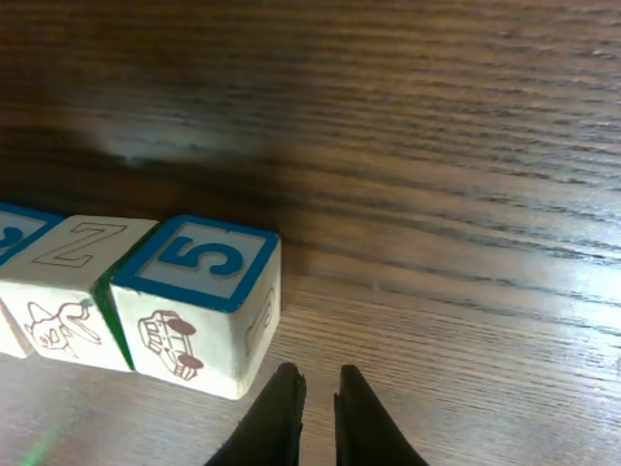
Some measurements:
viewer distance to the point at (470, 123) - 8 centimeters
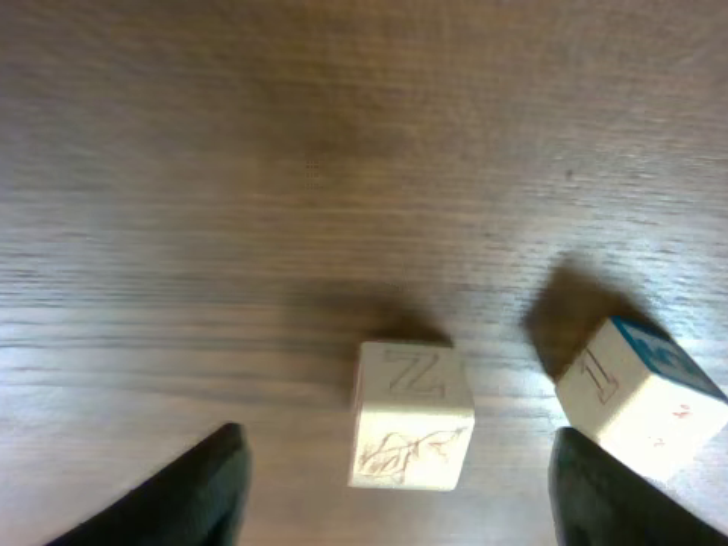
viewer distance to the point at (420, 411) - 13 centimeters
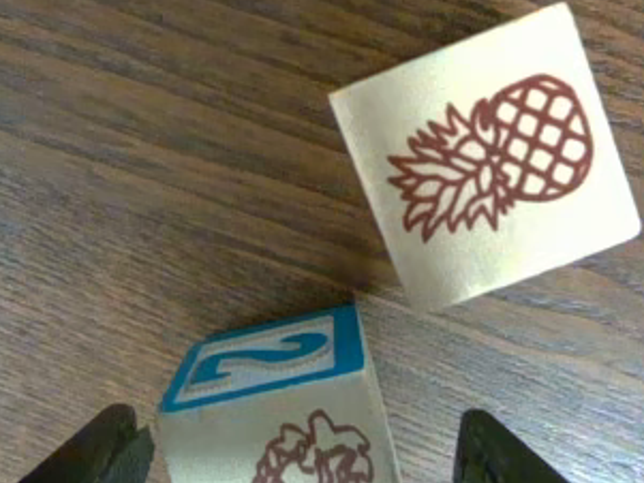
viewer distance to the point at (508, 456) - 8 centimeters
